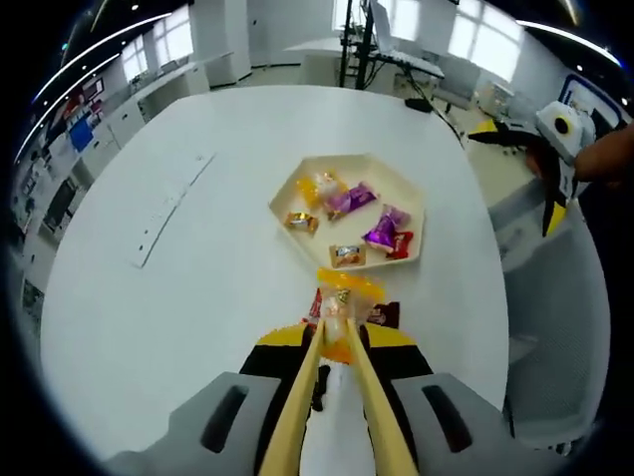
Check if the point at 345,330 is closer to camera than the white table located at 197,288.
Yes.
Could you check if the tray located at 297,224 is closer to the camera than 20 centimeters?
No.
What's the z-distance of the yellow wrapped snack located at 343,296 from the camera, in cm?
Roughly 13.8 centimeters.
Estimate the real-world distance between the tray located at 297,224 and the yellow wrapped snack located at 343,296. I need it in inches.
Roughly 6.1 inches.
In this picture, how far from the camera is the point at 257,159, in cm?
Roughly 37.9 centimeters.
